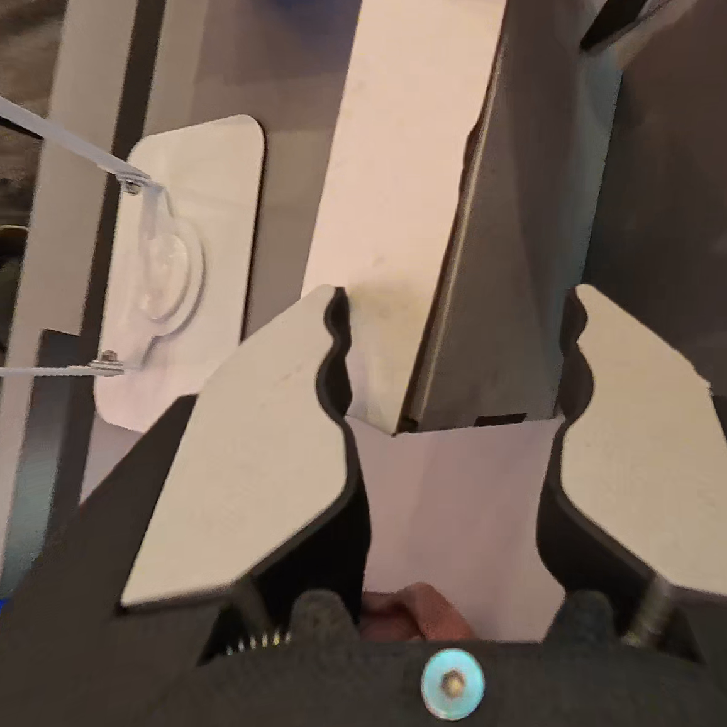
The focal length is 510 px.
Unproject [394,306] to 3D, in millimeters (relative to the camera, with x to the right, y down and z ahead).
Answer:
(10, -16, 135)

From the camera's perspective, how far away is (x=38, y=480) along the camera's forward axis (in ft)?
1.694

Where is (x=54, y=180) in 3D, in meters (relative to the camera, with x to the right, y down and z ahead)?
(-0.286, -0.180, 0.545)

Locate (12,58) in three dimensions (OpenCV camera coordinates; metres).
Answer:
(-1.629, -1.486, 2.715)

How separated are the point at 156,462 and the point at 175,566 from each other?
0.065 feet

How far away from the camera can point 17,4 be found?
2.722 meters

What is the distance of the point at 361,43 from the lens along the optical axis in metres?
0.150

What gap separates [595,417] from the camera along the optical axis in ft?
0.261

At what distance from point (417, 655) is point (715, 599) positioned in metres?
0.036

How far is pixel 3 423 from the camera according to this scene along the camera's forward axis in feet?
1.888

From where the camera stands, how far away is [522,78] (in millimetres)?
132

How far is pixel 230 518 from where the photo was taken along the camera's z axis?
0.075 m

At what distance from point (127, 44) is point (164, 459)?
0.515 metres

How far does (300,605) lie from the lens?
0.206ft

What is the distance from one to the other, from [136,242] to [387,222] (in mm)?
346

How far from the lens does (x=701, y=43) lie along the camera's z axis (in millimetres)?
175
